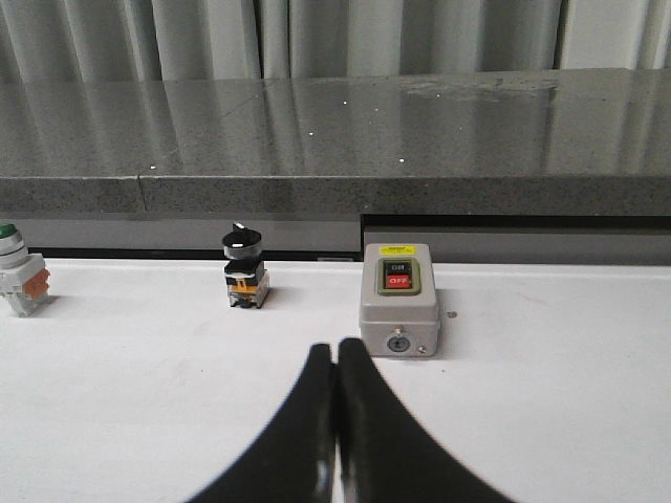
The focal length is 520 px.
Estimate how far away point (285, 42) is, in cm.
104.6
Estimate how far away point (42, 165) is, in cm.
56.8
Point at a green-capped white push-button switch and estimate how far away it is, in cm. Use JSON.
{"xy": [18, 268], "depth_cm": 45.2}
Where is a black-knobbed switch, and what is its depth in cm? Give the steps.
Position in the image: (245, 272)
Edge pixels: (240, 224), (250, 307)
Size in the image = √((250 - 240)² + (307 - 224)²) = 84 px
Actual size ≈ 7.7 cm
Depth = focal length × actual size / size in the image = 520 × 7.7 / 84 = 47.7 cm
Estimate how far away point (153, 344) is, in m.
0.428
